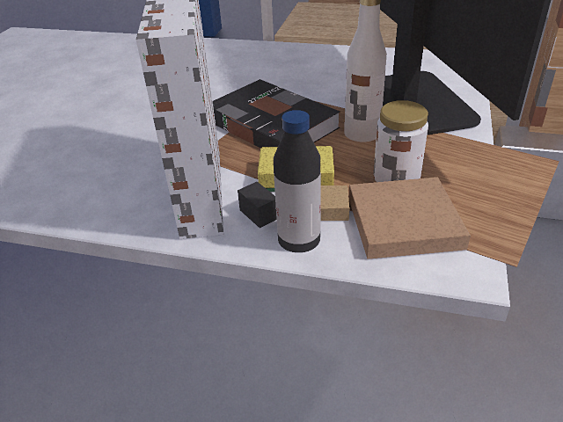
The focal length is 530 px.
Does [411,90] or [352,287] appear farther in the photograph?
[411,90]

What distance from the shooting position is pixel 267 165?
2.508 ft

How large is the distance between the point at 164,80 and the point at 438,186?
391mm

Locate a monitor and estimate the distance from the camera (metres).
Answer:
[470,48], 0.735 metres

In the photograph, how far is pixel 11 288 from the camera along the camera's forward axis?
180.6 centimetres

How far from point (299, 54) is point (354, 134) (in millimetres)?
384

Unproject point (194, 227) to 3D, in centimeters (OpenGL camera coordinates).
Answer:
(-11.3, -2.1, -68.7)

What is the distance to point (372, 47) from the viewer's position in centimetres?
77.5

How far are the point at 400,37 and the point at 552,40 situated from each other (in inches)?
44.18

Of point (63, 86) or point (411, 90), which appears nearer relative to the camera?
point (411, 90)

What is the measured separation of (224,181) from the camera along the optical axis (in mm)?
798

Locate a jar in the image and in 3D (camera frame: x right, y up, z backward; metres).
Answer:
[400, 141], at (0.159, 0.092, -0.704)

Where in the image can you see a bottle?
(297, 185)

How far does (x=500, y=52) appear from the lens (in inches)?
26.37

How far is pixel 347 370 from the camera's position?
1.50m

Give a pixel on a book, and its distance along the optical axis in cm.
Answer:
(265, 112), 89.3 cm

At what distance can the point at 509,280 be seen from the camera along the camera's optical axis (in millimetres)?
1737

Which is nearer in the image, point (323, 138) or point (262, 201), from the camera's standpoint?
point (262, 201)

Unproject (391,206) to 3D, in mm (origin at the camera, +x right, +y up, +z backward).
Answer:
(145, 6, -693)

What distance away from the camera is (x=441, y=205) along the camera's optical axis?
2.264ft

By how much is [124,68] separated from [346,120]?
0.55 metres
